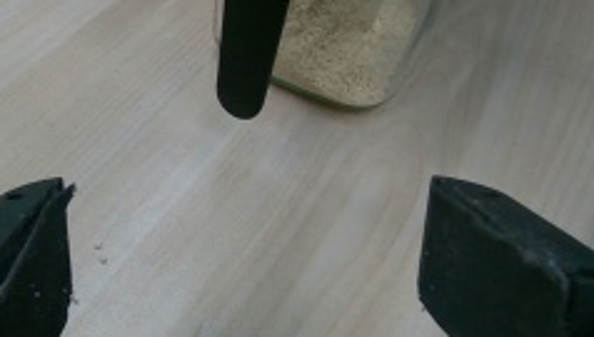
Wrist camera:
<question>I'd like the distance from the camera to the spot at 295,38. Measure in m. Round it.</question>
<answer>0.18 metres</answer>
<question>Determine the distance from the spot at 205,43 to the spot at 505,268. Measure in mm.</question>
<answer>158 millimetres</answer>
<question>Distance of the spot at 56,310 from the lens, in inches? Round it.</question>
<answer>3 inches</answer>
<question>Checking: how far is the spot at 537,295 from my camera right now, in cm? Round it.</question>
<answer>8 centimetres</answer>
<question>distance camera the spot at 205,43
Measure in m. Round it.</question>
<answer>0.21 metres</answer>
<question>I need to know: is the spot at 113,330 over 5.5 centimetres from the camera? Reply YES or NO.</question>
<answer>YES</answer>
